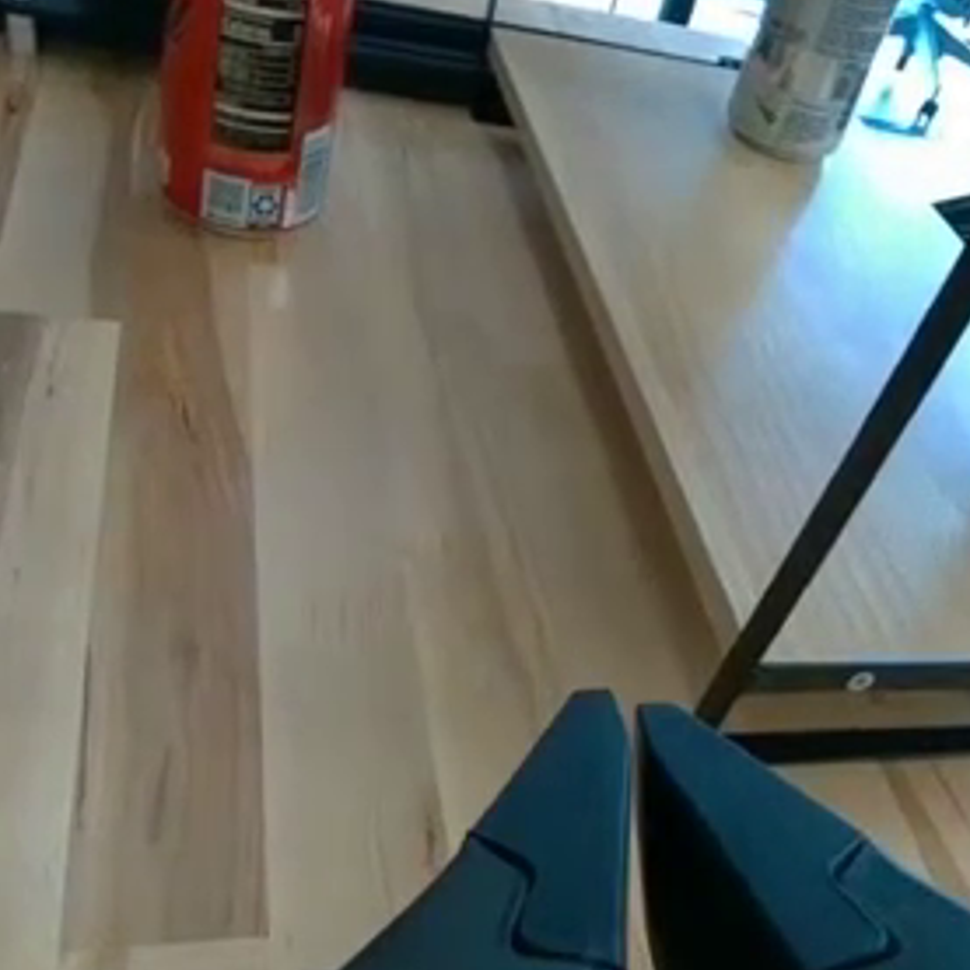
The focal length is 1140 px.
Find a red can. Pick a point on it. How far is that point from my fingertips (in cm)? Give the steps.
Where the fingertips would meet: pixel (656, 743), depth ≈ 10.9 cm
Red can: pixel (225, 103), depth ≈ 40.2 cm
Ahead = object depth − fingertip depth = 40.2 − 10.9 = 29.3 cm
Right of the fingertips ≈ -12.4 cm
Down from the fingertips ≈ -17.7 cm
Distance = √(ahead² + right² + down²) = √(29.3² + (-12.4)² + (-17.7)²) = 36.4 cm
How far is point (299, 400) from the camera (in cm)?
38.7
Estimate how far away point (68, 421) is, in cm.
35.2
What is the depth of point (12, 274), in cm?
39.7
